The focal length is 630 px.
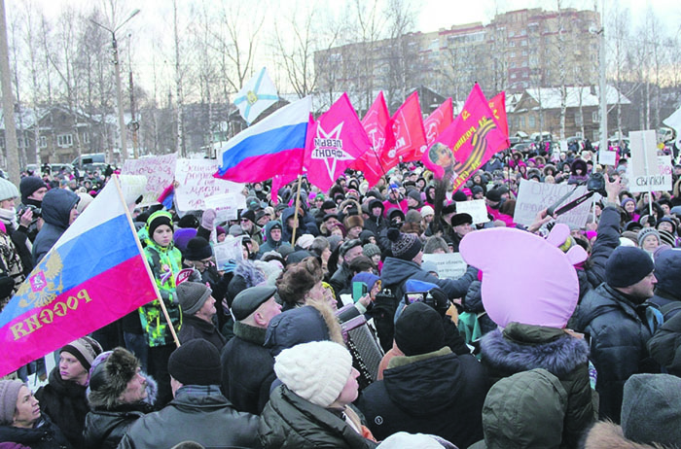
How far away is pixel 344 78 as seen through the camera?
42.3 m

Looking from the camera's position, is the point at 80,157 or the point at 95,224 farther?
the point at 80,157

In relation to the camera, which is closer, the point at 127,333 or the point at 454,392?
the point at 454,392

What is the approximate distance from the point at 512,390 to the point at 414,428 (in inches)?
35.6

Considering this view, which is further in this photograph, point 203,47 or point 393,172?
point 203,47

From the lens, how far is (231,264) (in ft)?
19.3

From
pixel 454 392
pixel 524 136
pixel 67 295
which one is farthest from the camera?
pixel 524 136

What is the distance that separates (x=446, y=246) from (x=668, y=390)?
4091 millimetres

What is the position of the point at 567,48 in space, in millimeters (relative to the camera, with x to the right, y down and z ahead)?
(18509, -14387, 51281)

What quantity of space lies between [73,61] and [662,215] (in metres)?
39.4

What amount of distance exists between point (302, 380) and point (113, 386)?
124 cm

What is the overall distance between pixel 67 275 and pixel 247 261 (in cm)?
190

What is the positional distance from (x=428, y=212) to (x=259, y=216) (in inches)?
105

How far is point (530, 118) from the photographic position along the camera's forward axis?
73625 mm

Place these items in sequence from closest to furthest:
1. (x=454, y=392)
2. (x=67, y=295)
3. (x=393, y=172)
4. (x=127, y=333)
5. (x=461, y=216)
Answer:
(x=454, y=392) → (x=67, y=295) → (x=127, y=333) → (x=461, y=216) → (x=393, y=172)

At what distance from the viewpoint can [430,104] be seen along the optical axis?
64.4m

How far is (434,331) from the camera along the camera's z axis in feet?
10.0

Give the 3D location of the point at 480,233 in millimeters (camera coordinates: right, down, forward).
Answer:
(753, 50, 3393)

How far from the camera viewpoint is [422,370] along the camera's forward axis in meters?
3.03

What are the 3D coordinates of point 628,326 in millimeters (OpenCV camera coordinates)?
(1615, 569, 3523)

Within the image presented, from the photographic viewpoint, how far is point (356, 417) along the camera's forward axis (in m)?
2.87

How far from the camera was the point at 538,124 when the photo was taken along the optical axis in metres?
72.7

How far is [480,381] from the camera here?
3113 mm
